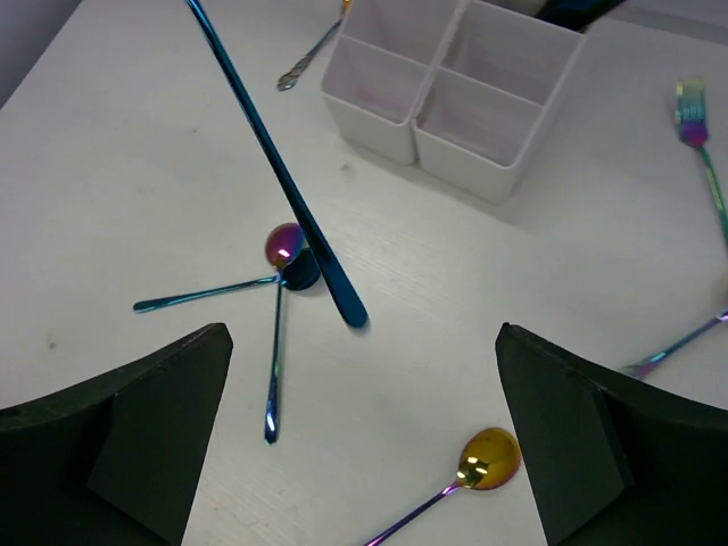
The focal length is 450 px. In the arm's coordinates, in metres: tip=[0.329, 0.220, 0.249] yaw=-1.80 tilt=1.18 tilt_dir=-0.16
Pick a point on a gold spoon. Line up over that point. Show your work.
Gold spoon: at (489, 455)
Going straight down, the gripper lands at: (416, 386)
Gap right in the image: about 0.055 m
Gap up in the image: about -0.054 m
Image right, in the arm's axes = (cos(yaw), sin(yaw)) = (cos(-1.80), sin(-1.80)) = (-0.227, -0.974)
Image up, in the arm's axes = (-sin(yaw), cos(yaw)) = (0.974, -0.227)
Move = gap right * image right + gap up * image up = 0.055 * (-0.227, -0.974) + (-0.054) * (0.974, -0.227) = (-0.065, -0.041) m
Goal = tip + move = (0.329, 0.220) + (-0.065, -0.041) = (0.264, 0.179) m
Length of the move = sqrt((-0.065)^2 + (-0.041)^2) = 0.077 m
Already lined up (within 0.02 m)? 0.077 >= 0.02, so no
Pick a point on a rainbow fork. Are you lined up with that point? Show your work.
Rainbow fork: at (692, 108)
Going straight down, the gripper lands at: (416, 386)
Gap right in the image: about 0.256 m
Gap up in the image: about 0.232 m
Image right, in the arm's axes = (cos(yaw), sin(yaw)) = (cos(-1.80), sin(-1.80)) = (-0.227, -0.974)
Image up, in the arm's axes = (-sin(yaw), cos(yaw)) = (0.974, -0.227)
Move = gap right * image right + gap up * image up = 0.256 * (-0.227, -0.974) + 0.232 * (0.974, -0.227) = (0.168, -0.302) m
Goal = tip + move = (0.329, 0.220) + (0.168, -0.302) = (0.497, -0.082) m
Length of the move = sqrt(0.168^2 + (-0.302)^2) = 0.346 m
Lined up (within 0.02 m)? 0.346 >= 0.02, so no
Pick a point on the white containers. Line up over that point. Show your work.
White containers: at (455, 92)
Going straight down, the gripper lands at: (416, 386)
Gap right in the image: about 0.049 m
Gap up in the image: about 0.232 m
Image right, in the arm's axes = (cos(yaw), sin(yaw)) = (cos(-1.80), sin(-1.80)) = (-0.227, -0.974)
Image up, in the arm's axes = (-sin(yaw), cos(yaw)) = (0.974, -0.227)
Move = gap right * image right + gap up * image up = 0.049 * (-0.227, -0.974) + 0.232 * (0.974, -0.227) = (0.215, -0.100) m
Goal = tip + move = (0.329, 0.220) + (0.215, -0.100) = (0.544, 0.120) m
Length of the move = sqrt(0.215^2 + (-0.100)^2) = 0.237 m
Already lined up (within 0.02 m)? 0.237 >= 0.02, so no
